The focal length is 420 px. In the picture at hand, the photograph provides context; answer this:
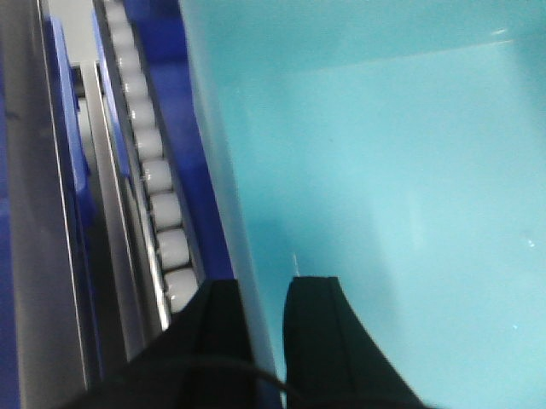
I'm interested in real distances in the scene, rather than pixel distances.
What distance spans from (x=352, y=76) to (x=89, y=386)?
8.80 inches

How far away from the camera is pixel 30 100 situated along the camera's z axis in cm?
36.4

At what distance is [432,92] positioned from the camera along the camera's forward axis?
0.22m

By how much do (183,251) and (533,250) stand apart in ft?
0.78

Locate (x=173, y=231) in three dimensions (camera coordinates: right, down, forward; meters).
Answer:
(-0.073, 0.038, 0.347)

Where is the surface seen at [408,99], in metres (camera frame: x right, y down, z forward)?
(0.075, -0.045, 0.219)

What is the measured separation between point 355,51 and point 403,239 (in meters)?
0.10

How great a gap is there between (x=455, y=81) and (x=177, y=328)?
0.658 ft

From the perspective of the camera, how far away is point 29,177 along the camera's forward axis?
0.31 metres

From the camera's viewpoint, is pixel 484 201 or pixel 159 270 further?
pixel 159 270

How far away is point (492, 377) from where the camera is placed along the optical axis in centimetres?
19.6

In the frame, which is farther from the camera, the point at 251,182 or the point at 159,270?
the point at 159,270

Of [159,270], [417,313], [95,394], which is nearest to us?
[95,394]

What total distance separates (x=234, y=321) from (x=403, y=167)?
0.480 feet

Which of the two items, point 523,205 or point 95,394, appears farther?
point 523,205

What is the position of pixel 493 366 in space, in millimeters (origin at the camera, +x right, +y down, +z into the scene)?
(108, 85, 197)

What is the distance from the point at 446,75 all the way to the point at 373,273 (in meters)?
0.11

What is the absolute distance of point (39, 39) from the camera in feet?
1.35

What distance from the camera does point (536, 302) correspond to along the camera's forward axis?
0.20 meters

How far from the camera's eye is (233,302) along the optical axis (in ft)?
0.32

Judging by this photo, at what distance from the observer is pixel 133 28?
1.397 feet

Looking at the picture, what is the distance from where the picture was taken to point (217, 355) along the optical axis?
0.08 metres

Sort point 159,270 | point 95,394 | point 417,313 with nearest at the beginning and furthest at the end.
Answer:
point 95,394, point 417,313, point 159,270
